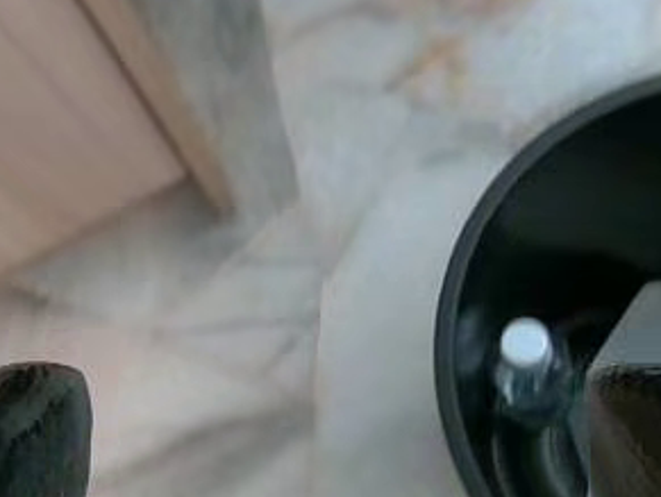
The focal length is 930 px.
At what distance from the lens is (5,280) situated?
0.775 m

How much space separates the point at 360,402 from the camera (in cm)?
70.8

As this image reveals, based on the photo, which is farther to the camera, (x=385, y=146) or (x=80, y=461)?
(x=385, y=146)

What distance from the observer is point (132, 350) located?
0.743 meters

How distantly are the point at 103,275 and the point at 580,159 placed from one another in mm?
433

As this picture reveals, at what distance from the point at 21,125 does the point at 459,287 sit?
10.97 inches

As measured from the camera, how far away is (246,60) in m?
0.823

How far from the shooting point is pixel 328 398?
28.05 inches

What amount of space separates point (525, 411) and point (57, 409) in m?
0.586

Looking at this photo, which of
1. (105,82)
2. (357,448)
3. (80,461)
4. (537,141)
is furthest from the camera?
(357,448)

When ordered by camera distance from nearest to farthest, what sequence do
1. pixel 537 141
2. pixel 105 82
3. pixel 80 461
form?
pixel 80 461 < pixel 537 141 < pixel 105 82

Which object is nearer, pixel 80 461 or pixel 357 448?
pixel 80 461

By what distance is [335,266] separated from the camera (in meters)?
0.747

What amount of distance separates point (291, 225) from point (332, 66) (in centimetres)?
15.0

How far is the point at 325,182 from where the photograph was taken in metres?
0.772

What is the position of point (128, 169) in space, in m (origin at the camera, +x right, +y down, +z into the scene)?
(-0.141, -0.055, 0.638)

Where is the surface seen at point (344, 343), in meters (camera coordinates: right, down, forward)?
(0.010, 0.076, 0.725)

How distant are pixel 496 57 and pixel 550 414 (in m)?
0.315

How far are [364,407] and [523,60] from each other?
0.321 meters

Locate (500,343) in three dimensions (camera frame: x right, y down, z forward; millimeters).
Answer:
(103, 58, 562)

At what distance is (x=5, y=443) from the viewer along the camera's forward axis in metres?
0.072

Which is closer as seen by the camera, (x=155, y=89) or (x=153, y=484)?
(x=155, y=89)

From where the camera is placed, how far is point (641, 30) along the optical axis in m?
0.788
